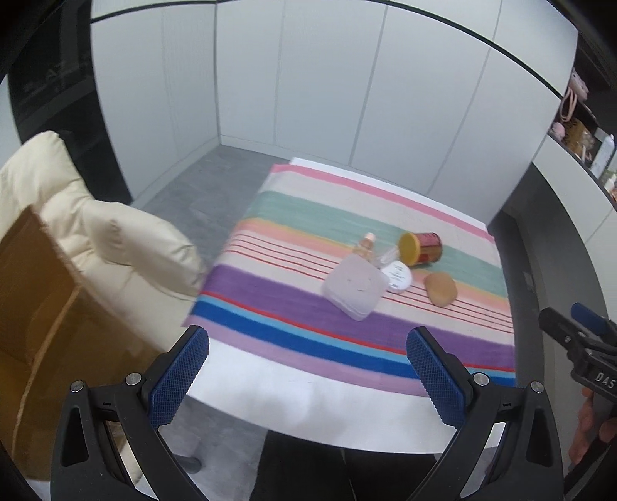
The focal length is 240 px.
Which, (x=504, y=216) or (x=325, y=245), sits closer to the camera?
(x=325, y=245)

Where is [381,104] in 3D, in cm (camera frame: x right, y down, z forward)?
(35.4, -73.3, 89.9)

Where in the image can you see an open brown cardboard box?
(34, 304)

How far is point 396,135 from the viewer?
3.256 feet

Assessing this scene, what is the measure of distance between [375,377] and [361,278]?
0.140 m

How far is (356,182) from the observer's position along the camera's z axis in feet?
1.692

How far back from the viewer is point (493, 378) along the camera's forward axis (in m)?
0.271

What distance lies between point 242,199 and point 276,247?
2.722ft

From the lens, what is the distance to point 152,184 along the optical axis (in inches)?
40.26

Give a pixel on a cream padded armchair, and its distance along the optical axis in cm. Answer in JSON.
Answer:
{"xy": [115, 246], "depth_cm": 32.6}

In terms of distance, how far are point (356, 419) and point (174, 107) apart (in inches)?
55.30

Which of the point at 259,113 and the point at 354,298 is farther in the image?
the point at 259,113

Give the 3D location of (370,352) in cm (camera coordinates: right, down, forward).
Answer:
(8.6, 12.5, 29.5)

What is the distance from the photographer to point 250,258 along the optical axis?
0.362 m

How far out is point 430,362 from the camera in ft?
0.270

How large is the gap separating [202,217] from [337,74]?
937mm

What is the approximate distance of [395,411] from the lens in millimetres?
248

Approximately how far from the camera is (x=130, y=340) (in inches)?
7.69

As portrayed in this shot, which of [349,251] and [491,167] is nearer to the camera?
[349,251]
